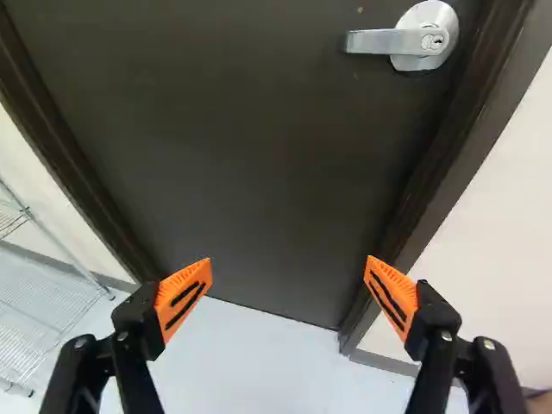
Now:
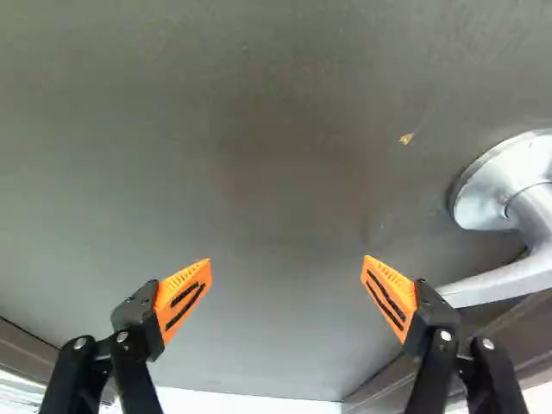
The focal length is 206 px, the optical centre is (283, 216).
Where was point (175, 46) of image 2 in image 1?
out of view
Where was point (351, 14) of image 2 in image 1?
out of view
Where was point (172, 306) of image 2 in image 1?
on the gripper
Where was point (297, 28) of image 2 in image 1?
out of view
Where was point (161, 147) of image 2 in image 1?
[250, 23]
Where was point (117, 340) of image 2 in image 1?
on the gripper
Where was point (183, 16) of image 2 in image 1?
out of view
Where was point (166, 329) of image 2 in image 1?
on the gripper
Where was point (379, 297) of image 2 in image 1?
on the gripper
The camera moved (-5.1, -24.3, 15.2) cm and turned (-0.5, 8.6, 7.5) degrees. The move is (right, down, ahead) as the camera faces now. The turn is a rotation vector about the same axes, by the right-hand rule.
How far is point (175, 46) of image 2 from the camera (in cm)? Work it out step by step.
In image 1: out of view, so can't triangulate
Depth by eye ≈ 11.0 cm
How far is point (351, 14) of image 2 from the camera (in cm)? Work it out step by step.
In image 1: out of view, so can't triangulate
Depth by eye ≈ 9.9 cm
